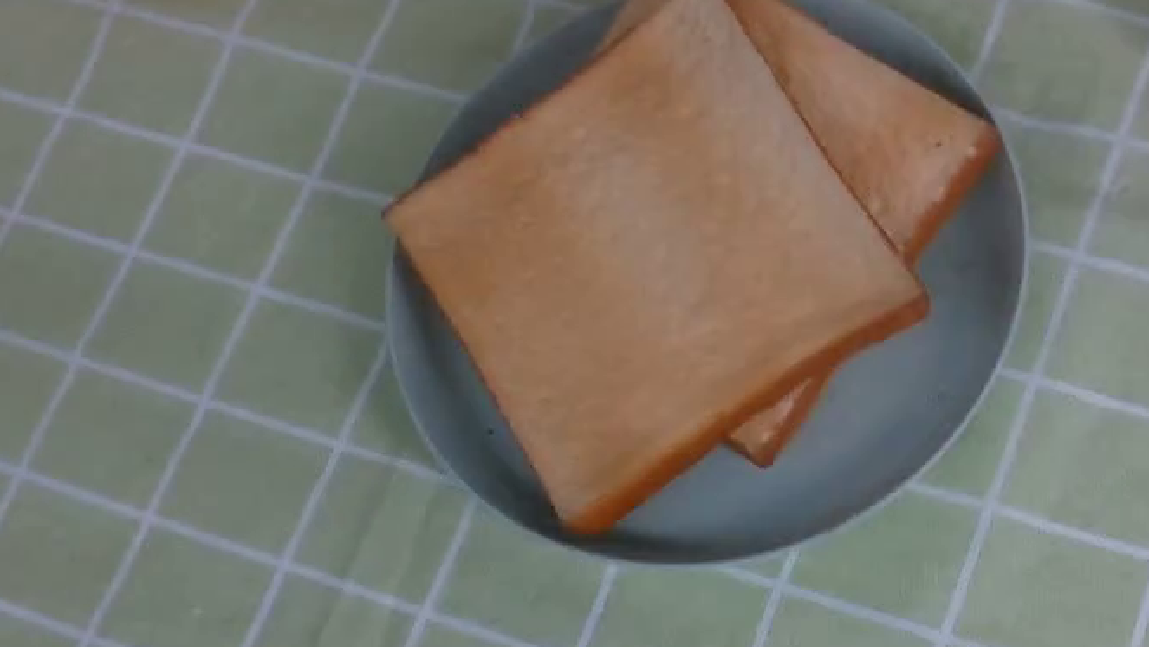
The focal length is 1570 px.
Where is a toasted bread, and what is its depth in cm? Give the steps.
Location: (652, 255)
Edges: (479, 369), (814, 144)
Size in pixels = sqrt((814 - 479)^2 + (369 - 144)^2) = 404 px
Real size: about 11.1 cm
Distance from the camera = focal length * real size / size in pixels = 1570 * 11.1 / 404 = 43.1 cm
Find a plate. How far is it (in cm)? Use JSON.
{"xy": [737, 507], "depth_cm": 43.9}
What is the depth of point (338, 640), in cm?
45.5
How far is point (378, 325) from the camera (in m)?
0.484
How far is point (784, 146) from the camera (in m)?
0.419
